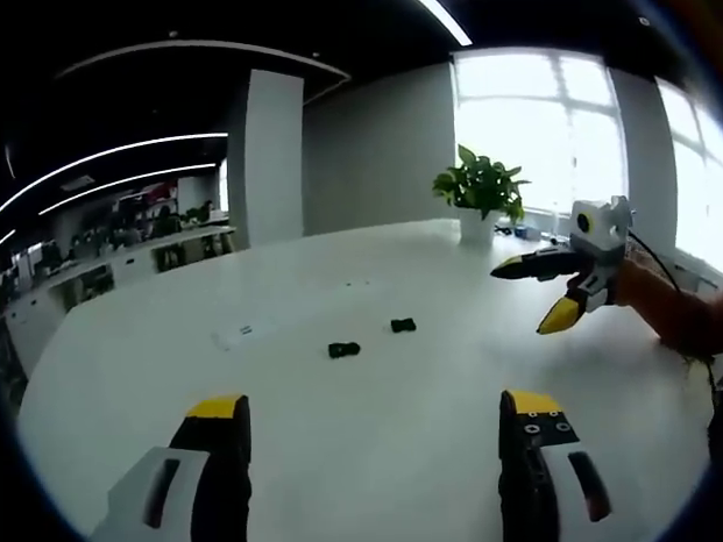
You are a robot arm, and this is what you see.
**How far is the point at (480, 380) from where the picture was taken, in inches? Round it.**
Roughly 8in.

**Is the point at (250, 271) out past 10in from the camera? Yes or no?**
yes

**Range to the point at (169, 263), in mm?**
I'd estimate 3207mm.

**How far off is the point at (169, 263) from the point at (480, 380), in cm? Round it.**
About 450cm.

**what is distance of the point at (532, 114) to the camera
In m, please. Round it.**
Looks like 1.52m.

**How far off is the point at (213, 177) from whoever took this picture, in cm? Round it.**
Its depth is about 524cm.

